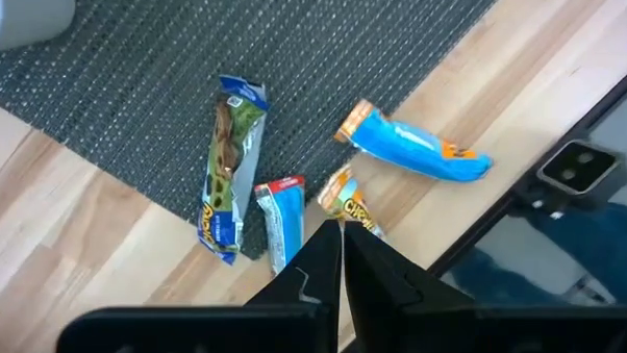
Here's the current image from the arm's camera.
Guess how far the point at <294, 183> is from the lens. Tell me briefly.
From the lens, the point at <294, 183> is about 244 mm away.

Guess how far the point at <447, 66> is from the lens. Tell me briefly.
From the lens, the point at <447, 66> is about 244 mm away.

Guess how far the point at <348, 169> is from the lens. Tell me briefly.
From the lens, the point at <348, 169> is about 259 mm away.

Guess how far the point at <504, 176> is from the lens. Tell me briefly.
From the lens, the point at <504, 176> is about 290 mm away.

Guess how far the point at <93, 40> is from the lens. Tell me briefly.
From the lens, the point at <93, 40> is about 198 mm away.

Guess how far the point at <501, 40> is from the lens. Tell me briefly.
From the lens, the point at <501, 40> is about 243 mm away.

